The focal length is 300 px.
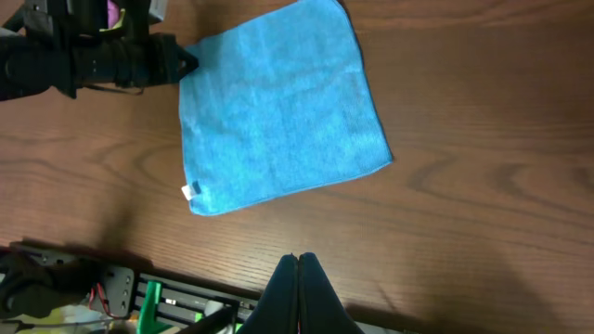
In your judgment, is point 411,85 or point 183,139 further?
point 183,139

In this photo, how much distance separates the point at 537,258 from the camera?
1.078ft

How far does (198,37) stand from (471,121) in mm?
449

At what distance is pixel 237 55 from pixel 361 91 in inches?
8.43

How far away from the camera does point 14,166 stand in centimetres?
60.7

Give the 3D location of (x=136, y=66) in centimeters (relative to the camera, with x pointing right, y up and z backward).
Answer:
(-20.6, 13.0, -39.2)

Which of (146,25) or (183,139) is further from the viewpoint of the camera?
(183,139)

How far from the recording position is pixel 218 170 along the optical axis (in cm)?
46.3

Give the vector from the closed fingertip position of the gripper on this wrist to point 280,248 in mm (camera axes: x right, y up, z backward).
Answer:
(-18, -79, -321)

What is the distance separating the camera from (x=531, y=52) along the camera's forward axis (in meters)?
0.365

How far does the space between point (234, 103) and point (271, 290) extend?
43.3cm

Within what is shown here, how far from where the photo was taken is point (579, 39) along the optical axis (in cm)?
35.3

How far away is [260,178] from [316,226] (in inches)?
4.21

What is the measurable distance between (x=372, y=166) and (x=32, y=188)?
643 millimetres

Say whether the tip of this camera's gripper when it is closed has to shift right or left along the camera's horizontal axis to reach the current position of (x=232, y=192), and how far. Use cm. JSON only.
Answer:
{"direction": "left", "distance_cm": 9.2}

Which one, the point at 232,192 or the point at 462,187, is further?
the point at 232,192

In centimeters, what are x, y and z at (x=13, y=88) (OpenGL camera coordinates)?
(-26.8, 7.4, -28.5)

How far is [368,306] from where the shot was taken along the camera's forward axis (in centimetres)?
37.1

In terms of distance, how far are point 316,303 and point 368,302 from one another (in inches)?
13.75

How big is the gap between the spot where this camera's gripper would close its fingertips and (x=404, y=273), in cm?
31.7

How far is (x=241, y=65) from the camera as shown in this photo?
1.584 ft

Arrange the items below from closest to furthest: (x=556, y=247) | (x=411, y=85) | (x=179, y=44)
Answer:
(x=556, y=247) < (x=411, y=85) < (x=179, y=44)

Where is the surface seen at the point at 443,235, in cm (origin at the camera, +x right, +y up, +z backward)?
(17.9, -8.4, -35.9)

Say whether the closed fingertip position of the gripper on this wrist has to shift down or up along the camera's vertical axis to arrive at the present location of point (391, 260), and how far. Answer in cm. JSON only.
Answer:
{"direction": "down", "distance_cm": 8.2}

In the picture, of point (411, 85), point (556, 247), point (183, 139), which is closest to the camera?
point (556, 247)

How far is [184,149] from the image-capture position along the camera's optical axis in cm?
48.8

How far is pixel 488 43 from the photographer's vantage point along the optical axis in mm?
381
